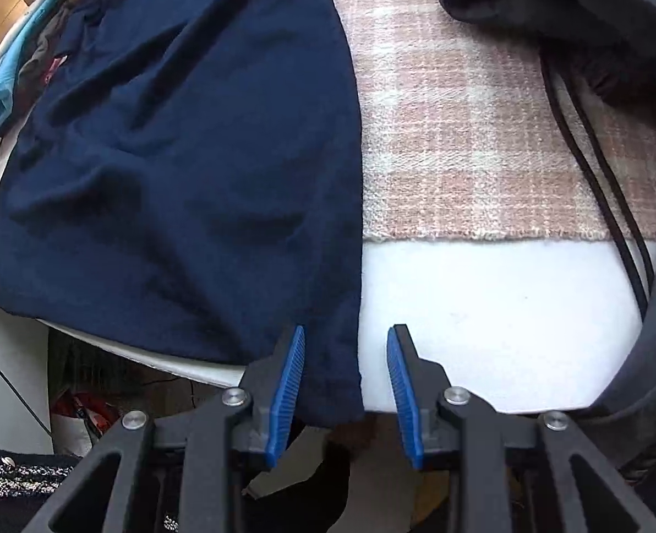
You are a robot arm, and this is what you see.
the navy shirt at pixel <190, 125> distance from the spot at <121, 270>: 8.9 centimetres
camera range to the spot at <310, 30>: 15.8 centimetres
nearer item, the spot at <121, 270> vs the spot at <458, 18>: the spot at <458, 18>
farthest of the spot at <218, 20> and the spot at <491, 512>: the spot at <218, 20>
